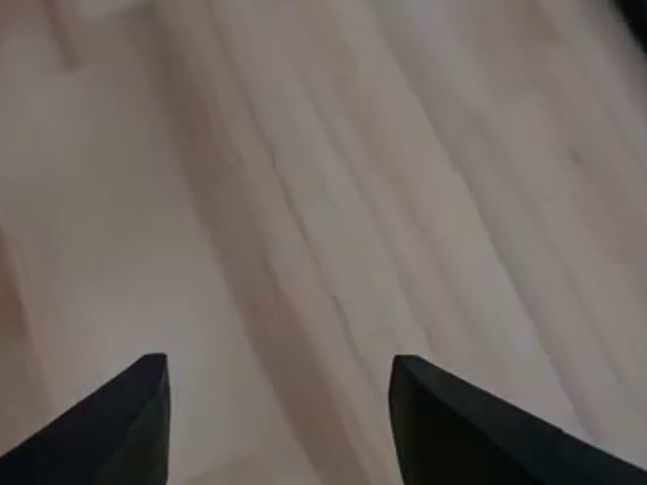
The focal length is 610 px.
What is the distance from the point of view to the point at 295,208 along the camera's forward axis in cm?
35.1

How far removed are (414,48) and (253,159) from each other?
0.12 meters

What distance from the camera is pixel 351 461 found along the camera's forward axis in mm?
323

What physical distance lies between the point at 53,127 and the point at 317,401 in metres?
0.22

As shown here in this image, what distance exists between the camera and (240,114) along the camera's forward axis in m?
0.36

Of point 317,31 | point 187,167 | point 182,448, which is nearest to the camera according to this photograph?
point 182,448

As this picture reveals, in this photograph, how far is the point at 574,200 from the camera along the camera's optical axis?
37.3 centimetres

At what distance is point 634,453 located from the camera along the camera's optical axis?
0.34 metres

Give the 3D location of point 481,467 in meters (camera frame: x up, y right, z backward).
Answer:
(-0.028, 0.019, -0.078)

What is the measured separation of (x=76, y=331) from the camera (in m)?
0.32

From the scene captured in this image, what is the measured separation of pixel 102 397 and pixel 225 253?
0.26 meters

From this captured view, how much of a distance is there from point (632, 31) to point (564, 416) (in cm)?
22.9

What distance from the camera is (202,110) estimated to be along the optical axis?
0.36 m

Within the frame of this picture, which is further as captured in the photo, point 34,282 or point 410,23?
point 410,23

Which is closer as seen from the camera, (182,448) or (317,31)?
(182,448)

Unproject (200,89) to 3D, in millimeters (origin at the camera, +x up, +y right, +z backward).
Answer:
(90, -73, -361)

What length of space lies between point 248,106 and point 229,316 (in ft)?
0.41

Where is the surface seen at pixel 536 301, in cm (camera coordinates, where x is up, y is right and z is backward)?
(-3.2, 11.3, -35.6)

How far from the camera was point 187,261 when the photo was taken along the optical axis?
336mm

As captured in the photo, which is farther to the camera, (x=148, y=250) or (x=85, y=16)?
(x=85, y=16)

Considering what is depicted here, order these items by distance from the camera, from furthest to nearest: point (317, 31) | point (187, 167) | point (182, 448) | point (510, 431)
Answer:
1. point (317, 31)
2. point (187, 167)
3. point (182, 448)
4. point (510, 431)

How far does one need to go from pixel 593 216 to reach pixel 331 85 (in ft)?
0.54

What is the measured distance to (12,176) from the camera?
0.33 m
